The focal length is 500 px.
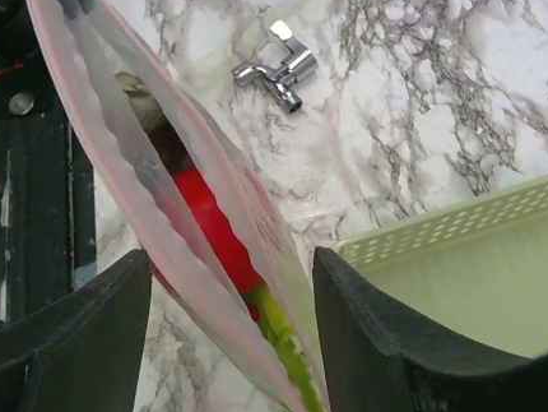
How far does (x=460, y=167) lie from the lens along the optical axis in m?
0.495

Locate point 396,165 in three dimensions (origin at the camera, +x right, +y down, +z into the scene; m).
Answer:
(0.121, -0.040, 0.501)

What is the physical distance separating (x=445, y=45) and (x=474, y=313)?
28.9 centimetres

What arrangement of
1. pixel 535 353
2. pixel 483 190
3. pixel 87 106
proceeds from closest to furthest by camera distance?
1. pixel 87 106
2. pixel 535 353
3. pixel 483 190

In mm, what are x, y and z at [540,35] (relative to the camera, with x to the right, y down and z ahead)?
(289, -185, 546)

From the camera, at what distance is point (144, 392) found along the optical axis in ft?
1.436

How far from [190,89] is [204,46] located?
61 millimetres

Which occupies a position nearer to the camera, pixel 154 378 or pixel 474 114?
pixel 154 378

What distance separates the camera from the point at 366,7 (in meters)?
0.576

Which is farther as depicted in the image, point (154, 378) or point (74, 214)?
point (74, 214)

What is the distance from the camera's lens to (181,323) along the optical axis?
0.458 m

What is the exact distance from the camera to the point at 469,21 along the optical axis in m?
0.559

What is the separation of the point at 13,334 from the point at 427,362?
0.067m

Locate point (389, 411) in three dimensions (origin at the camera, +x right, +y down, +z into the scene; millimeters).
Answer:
(15, 27, 67)

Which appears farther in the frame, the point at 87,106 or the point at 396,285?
the point at 396,285

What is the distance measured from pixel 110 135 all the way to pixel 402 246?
0.321 m

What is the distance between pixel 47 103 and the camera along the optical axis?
55.3 cm

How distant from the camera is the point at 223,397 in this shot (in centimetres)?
43.2

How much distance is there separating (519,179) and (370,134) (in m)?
0.147

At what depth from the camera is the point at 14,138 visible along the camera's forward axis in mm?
541

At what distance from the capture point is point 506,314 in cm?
43.9

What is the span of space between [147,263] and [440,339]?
85 millimetres

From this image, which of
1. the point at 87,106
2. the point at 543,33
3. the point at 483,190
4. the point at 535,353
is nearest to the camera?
the point at 87,106
